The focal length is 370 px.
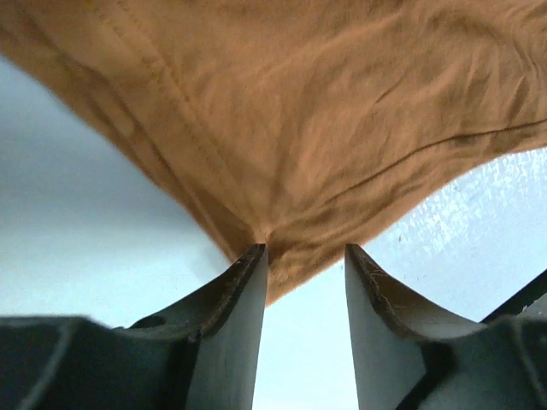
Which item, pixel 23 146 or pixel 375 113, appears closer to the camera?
pixel 23 146

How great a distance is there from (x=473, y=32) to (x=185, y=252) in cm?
14.2

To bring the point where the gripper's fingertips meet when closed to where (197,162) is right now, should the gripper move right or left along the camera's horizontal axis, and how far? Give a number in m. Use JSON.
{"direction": "left", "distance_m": 0.038}

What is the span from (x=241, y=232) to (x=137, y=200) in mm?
40

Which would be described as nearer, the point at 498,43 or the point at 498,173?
the point at 498,43

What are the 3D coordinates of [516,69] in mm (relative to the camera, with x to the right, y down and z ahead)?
(104, -58, 148)

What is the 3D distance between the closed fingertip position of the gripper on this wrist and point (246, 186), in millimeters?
36

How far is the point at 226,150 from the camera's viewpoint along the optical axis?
12.9 centimetres

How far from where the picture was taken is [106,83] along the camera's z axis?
10.9cm

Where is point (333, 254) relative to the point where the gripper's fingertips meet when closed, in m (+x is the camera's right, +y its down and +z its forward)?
(0.015, 0.003, 0.018)

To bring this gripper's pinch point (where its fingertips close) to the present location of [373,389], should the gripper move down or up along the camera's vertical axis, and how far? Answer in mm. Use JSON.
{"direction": "down", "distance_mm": 23}

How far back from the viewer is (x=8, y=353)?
0.115 ft

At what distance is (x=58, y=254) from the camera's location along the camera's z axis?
0.136m

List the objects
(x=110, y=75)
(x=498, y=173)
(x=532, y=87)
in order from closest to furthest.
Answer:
(x=110, y=75), (x=532, y=87), (x=498, y=173)

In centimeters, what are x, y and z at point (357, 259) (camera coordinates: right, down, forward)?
(2.8, 1.8, 11.9)

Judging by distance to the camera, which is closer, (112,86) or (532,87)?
(112,86)

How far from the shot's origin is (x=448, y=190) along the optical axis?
0.614 ft

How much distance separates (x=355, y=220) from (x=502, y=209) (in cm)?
11.7

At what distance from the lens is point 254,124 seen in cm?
12.8

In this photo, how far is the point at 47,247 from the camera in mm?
133

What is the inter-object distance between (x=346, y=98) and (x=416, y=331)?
0.311 feet

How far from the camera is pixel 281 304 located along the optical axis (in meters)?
0.191

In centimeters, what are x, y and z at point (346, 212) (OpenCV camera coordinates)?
(3.2, 0.3, 15.9)

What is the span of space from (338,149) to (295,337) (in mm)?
119

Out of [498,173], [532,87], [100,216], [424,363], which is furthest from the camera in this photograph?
[498,173]

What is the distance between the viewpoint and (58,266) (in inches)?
5.44
